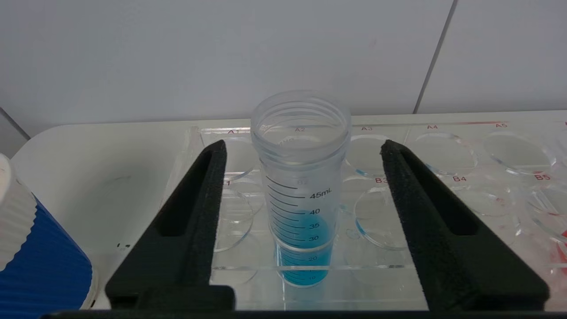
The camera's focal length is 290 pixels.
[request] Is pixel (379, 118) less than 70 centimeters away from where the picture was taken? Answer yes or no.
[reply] Yes.
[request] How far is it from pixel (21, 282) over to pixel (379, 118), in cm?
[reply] 28.3
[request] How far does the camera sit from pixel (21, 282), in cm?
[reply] 13.3
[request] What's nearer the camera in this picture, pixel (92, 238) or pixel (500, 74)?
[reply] pixel (92, 238)
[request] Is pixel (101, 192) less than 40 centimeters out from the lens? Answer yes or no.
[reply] Yes.
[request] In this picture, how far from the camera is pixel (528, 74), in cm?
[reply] 26.3
